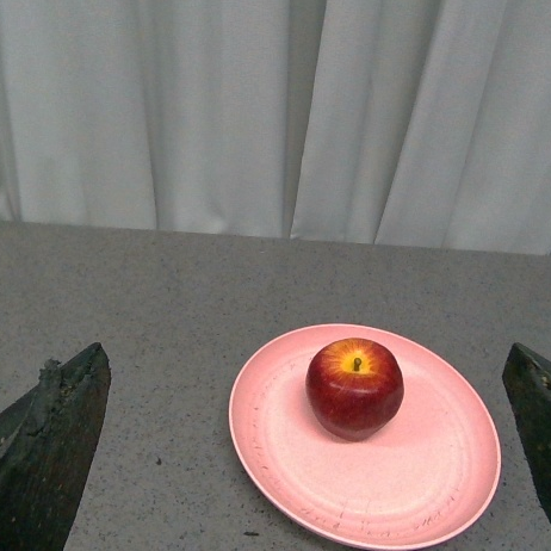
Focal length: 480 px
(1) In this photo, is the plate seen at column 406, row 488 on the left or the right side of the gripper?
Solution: right
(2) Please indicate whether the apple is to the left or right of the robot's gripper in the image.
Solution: right
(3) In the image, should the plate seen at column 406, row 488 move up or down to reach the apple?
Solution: up
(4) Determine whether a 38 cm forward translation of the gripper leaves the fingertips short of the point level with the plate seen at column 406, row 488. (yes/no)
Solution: no
